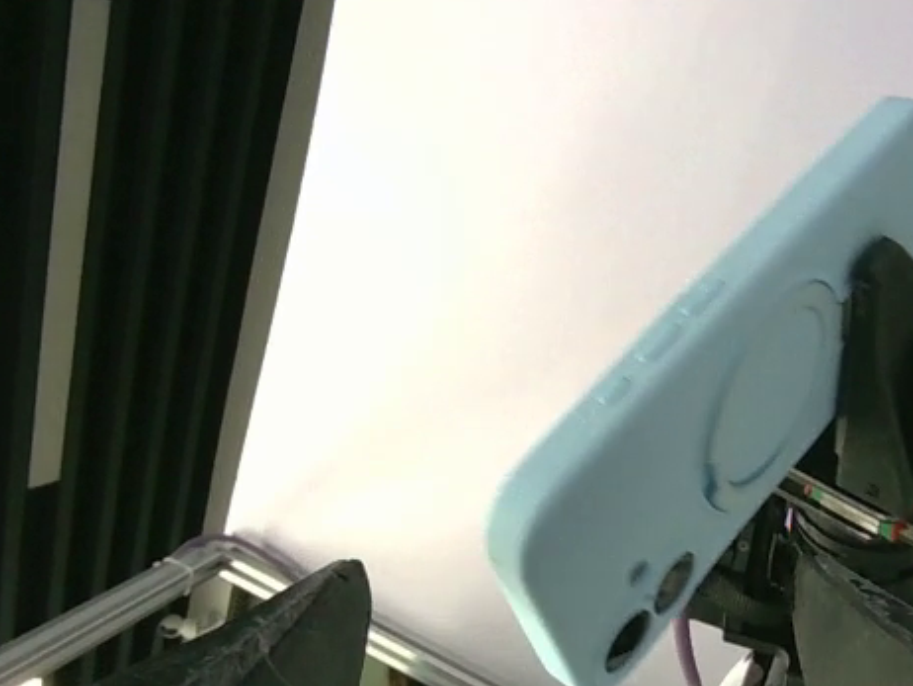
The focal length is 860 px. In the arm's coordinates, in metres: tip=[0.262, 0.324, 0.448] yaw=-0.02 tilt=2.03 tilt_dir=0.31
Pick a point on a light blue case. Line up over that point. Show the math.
Light blue case: at (647, 479)
Spot straight below the gripper: (578, 575)
Error right in the image: about 0.026 m
Error up in the image: about 0.010 m
Image right, in the arm's axes = (cos(yaw), sin(yaw)) = (cos(-0.02), sin(-0.02)) = (1.000, -0.020)
Image up, in the arm's axes = (-sin(yaw), cos(yaw)) = (0.020, 1.000)
Move = error right * image right + error up * image up = 0.026 * (1.000, -0.020) + 0.010 * (0.020, 1.000) = (0.026, 0.009) m
Target = tip + move = (0.262, 0.324) + (0.026, 0.009) = (0.288, 0.333) m
Length of the move = sqrt(0.026^2 + 0.009^2) = 0.028 m
Lined up already (within 0.02 m)? 0.028 >= 0.02, so no
